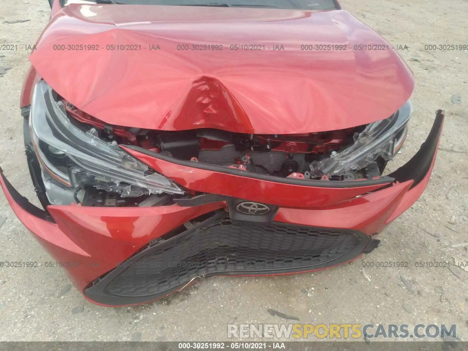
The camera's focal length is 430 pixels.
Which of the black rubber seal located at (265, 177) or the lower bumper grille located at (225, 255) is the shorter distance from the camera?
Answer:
The black rubber seal.
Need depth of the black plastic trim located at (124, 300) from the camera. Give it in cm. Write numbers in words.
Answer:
One hundred sixty-four centimetres.
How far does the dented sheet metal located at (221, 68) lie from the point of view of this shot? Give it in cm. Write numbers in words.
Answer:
One hundred forty-nine centimetres.
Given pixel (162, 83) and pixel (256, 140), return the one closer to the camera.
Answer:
Pixel (162, 83).
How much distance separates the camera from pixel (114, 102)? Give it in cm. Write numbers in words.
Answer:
One hundred forty centimetres.
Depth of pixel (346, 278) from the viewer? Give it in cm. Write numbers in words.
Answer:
One hundred ninety-four centimetres.
